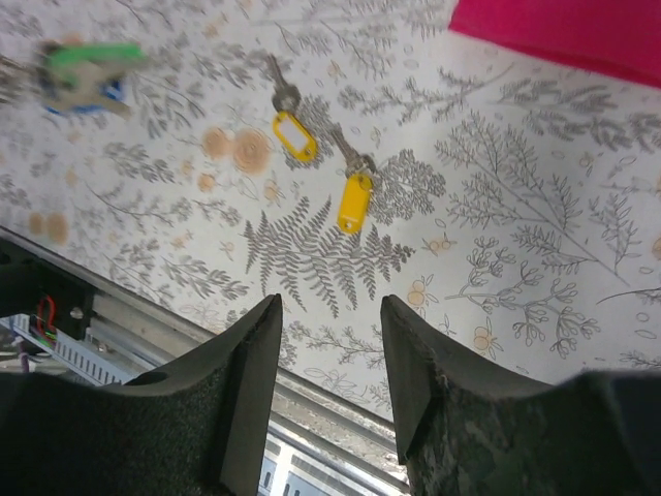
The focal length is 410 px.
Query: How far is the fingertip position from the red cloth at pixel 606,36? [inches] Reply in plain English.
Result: From the fingertips, the distance to the red cloth at pixel 606,36 comes to 9.1 in.
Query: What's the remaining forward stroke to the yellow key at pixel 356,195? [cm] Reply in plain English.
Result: Along the gripper's pointing direction, the yellow key at pixel 356,195 lies ahead of the fingertips by 16.1 cm.
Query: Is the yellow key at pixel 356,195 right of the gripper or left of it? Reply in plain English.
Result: To center on the yellow key at pixel 356,195, the arm must translate right.
